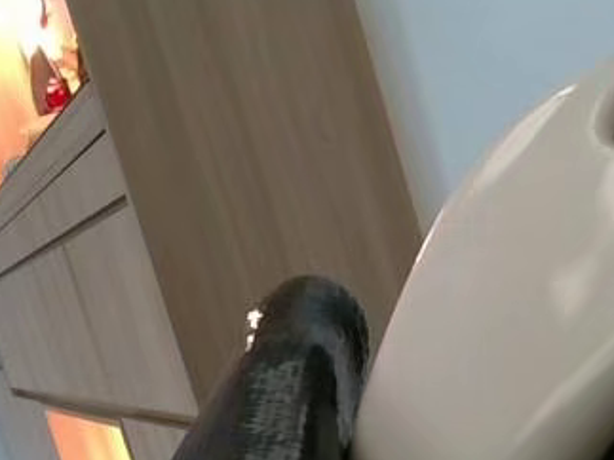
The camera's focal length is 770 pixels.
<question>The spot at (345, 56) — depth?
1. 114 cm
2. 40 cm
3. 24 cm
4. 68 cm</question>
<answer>1. 114 cm</answer>
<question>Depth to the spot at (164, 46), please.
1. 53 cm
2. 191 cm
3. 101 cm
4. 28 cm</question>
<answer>3. 101 cm</answer>
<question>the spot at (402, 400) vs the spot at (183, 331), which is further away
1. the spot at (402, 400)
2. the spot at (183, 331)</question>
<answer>2. the spot at (183, 331)</answer>
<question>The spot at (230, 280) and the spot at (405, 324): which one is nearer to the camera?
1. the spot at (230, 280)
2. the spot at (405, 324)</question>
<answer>2. the spot at (405, 324)</answer>
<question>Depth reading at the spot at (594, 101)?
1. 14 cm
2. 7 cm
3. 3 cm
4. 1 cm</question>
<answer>2. 7 cm</answer>
